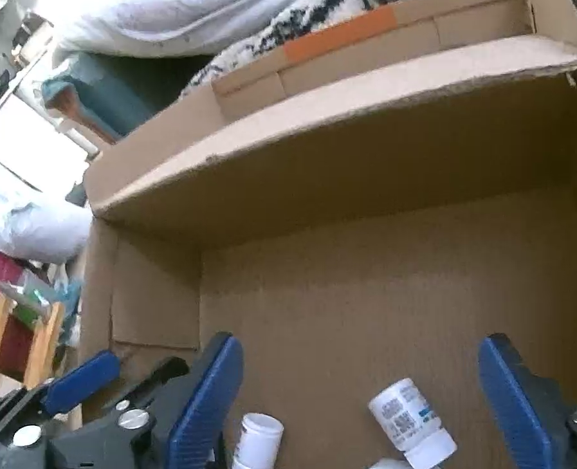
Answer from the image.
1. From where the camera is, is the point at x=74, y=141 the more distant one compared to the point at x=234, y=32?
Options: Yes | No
Yes
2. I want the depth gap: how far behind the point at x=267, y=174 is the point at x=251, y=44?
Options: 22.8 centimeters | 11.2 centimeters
22.8 centimeters
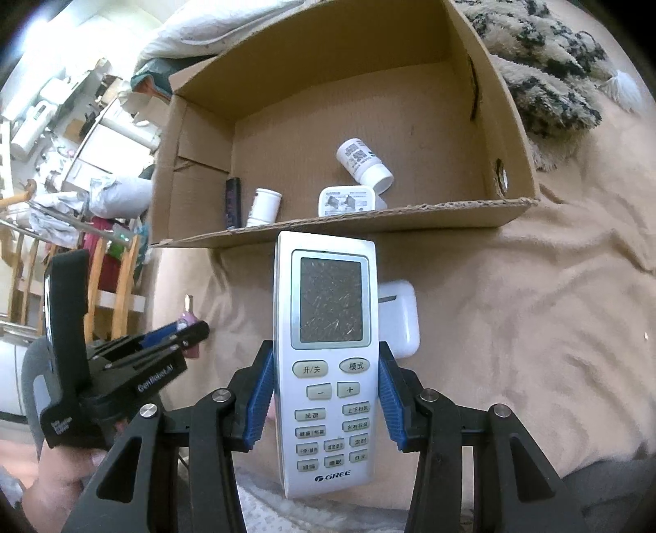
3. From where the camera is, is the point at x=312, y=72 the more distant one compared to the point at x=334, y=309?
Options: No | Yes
Yes
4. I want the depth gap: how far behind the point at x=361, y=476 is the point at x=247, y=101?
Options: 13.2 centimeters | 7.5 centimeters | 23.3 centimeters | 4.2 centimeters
13.2 centimeters
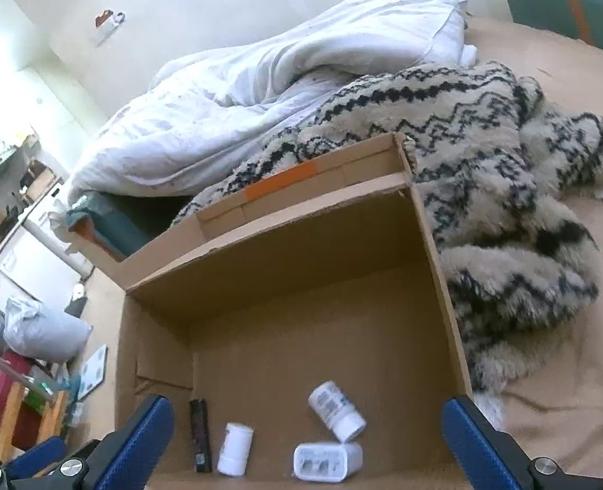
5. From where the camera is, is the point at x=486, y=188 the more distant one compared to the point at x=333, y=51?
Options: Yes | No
No
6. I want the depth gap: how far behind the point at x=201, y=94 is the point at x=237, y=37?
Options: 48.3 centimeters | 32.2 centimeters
48.3 centimeters
